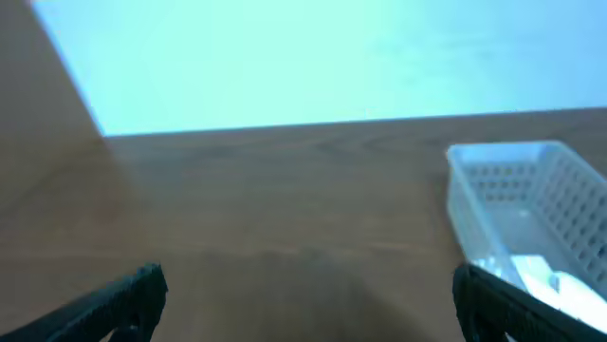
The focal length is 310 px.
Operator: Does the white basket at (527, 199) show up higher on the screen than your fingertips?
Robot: Yes.
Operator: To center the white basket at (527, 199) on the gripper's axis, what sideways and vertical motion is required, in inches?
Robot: 10.9in right; 5.0in down.
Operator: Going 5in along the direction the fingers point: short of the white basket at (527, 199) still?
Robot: Yes.
